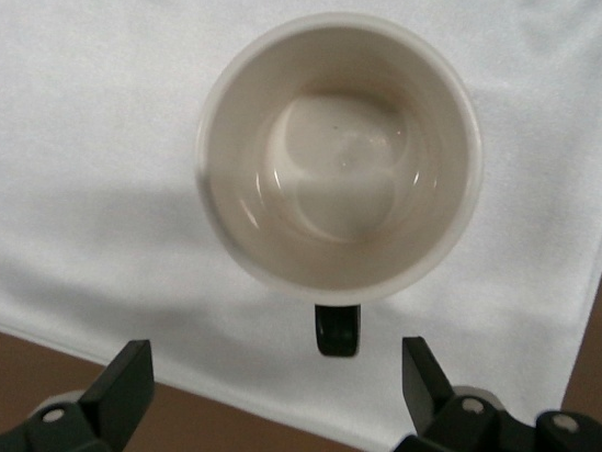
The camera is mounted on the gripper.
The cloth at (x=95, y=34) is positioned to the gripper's left.
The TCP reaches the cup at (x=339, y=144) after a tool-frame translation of 3 centimetres to the right, 8 centimetres up and 7 centimetres forward.
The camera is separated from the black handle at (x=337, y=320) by 17 centimetres.
